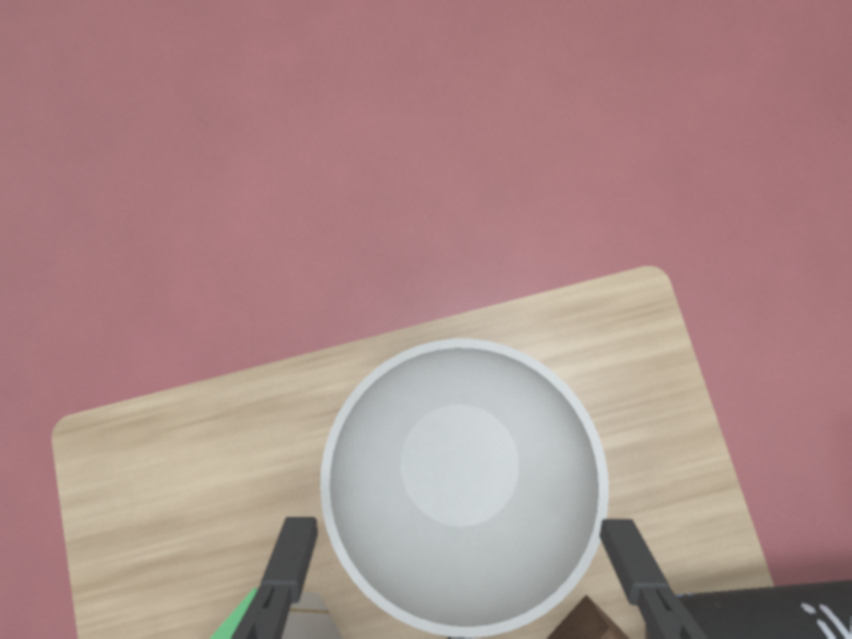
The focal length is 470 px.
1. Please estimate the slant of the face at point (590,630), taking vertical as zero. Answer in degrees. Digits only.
0
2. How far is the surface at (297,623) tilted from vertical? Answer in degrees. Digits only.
0
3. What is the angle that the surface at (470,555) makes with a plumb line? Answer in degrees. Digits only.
45
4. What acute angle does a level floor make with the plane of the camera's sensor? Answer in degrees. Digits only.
8
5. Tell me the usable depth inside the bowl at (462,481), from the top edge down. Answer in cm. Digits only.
4
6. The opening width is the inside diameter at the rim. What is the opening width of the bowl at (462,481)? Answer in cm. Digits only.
10
